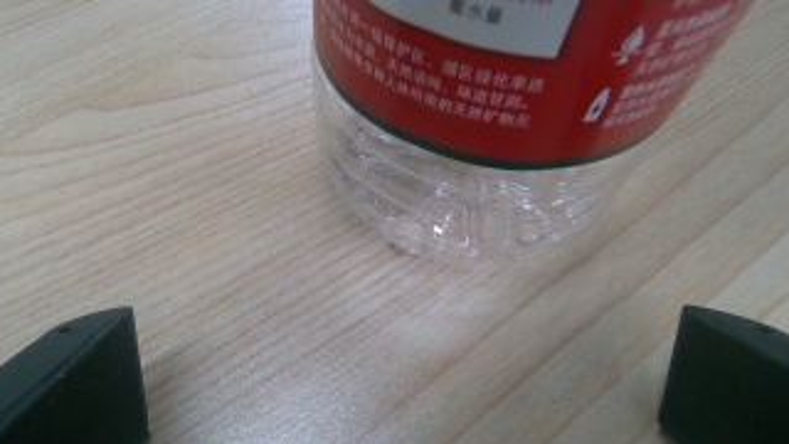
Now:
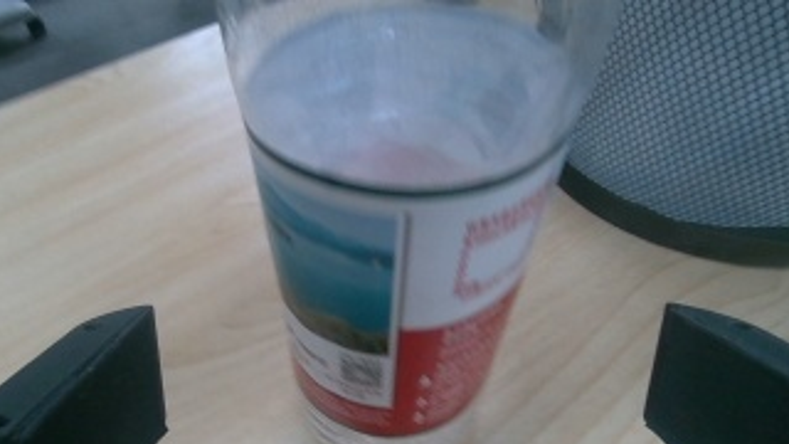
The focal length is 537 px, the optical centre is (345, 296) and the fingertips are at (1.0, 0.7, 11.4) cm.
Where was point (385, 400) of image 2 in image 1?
[549, 39]
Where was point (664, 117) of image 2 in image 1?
out of view
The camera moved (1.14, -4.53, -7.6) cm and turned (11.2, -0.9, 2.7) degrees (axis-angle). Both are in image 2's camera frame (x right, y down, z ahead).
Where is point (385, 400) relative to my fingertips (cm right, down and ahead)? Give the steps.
In image 1: (549, 39)
Lens distortion: small
With the camera's turn undone = (549, 39) rotated by (-11.2, 0.9, -2.7) degrees = (535, 149)
Parallax in y = 149 - 400 = -251 px
Pixels from centre = 149 - 296 = -147 px
Depth = (focal length * move down - pixels from centre * move ahead) / parallax = (537 * (-4.53) - (-147) * (-7.6)) / (-251) = (-2432.61 - 1117.2) / (-251) = -3549.81 / (-251) = 14.1 cm
Right of the camera = (x - centre x) * depth / focal length = (385 - 345) * 14.1 / 537 = 1.1 cm
Down from the camera = (y - centre y) * depth / focal length = (400 - 296) * 14.1 / 537 = 2.7 cm
Offset = (right, down, depth) - fingertips = (1.1, 2.7, 14.1) - (1.0, 0.7, 11.4) = (0.1, 2.0, 2.7) cm
Between the fingers? no
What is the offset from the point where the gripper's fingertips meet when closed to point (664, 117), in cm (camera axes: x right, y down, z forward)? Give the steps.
In image 1: out of view, so can't triangulate
Depth by eye: about 20.6 cm
Right of the camera: about 12.4 cm
Down from the camera: about -7.0 cm
Offset = (right, down, depth) - fingertips = (12.4, -7.0, 20.6) - (1.0, 0.7, 11.4) = (11.4, -7.7, 9.2) cm
Between the fingers? no
